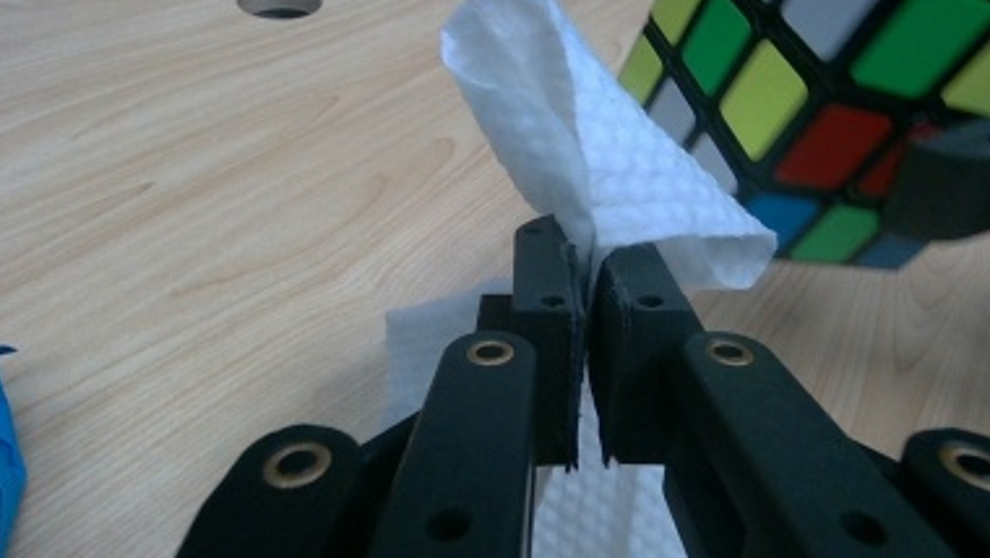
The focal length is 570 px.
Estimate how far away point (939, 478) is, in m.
0.053
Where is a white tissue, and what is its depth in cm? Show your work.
Pixel: (597, 168)
Opposite edges: (535, 208), (643, 110)
Size in pixels = sqrt((643 - 535)**2 + (208 - 110)**2) = 146 px
Physical size ~ 2.7 cm
Distance from the camera = focal length * physical size / size in pixels = 570 * 2.7 / 146 = 10.5 cm
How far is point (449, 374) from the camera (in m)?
0.068
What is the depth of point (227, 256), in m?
0.214
